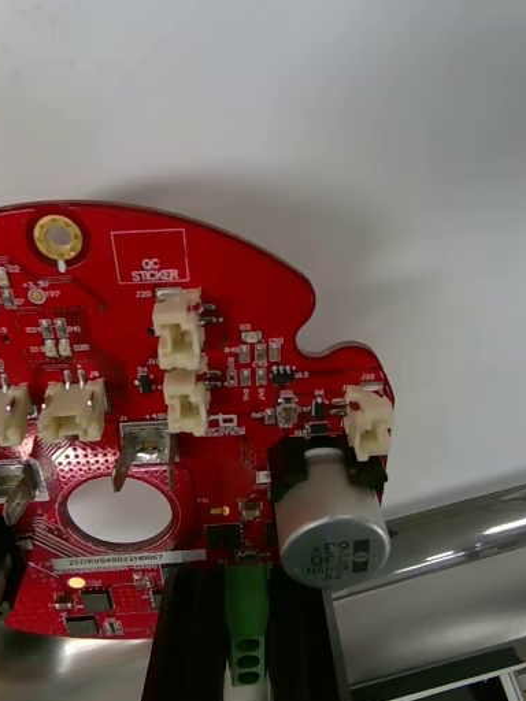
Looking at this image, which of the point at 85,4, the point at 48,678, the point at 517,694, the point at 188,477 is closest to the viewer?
the point at 85,4

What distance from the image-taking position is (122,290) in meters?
0.083

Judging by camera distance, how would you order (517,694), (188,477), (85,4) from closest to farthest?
(85,4), (188,477), (517,694)

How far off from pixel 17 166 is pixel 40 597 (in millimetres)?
87

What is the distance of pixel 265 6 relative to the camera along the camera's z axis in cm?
8.5

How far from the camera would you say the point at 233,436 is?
9.8cm

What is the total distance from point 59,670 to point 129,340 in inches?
4.22

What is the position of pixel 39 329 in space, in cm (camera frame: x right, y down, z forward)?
(-3.6, -0.3, 8.5)

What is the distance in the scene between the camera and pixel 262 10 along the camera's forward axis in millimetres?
85

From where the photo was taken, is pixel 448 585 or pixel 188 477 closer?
pixel 188 477

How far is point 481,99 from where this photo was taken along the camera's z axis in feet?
0.316

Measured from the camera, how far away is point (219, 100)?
0.091 metres

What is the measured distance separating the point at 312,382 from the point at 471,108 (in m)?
0.058

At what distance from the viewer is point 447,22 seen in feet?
0.293

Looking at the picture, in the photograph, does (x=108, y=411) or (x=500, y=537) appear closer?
(x=108, y=411)

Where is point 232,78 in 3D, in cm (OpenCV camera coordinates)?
(-0.5, -4.6, 8.9)

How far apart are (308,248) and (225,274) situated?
2.8 centimetres

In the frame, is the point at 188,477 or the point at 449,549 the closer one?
the point at 188,477

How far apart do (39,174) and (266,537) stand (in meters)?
0.081

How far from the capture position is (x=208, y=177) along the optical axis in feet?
0.317

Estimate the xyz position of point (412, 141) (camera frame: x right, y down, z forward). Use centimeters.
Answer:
(2.8, -3.9, 9.9)

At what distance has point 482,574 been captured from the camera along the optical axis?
5.69 inches

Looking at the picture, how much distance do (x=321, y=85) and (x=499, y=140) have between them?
3.6cm
